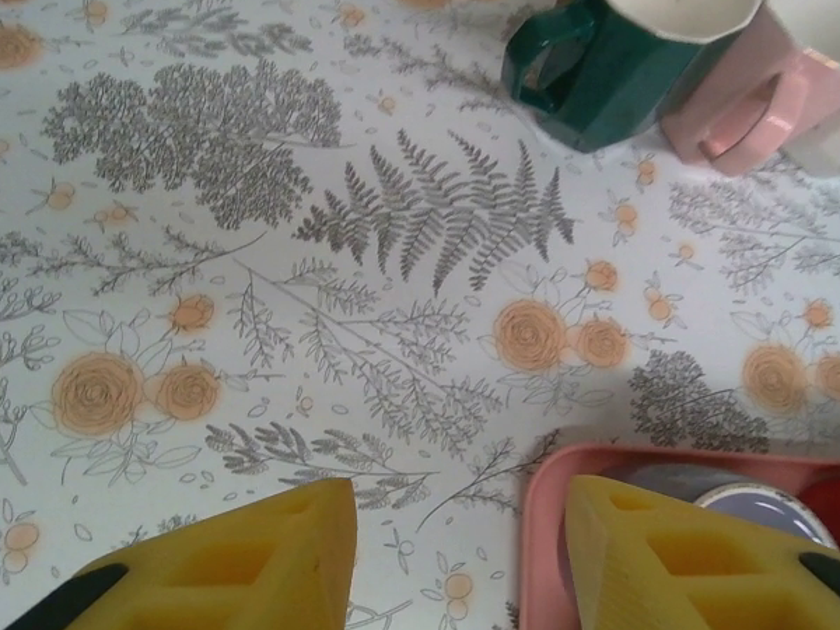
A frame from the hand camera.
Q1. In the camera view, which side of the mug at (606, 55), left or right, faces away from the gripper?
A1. right

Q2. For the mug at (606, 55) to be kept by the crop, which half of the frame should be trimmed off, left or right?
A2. left

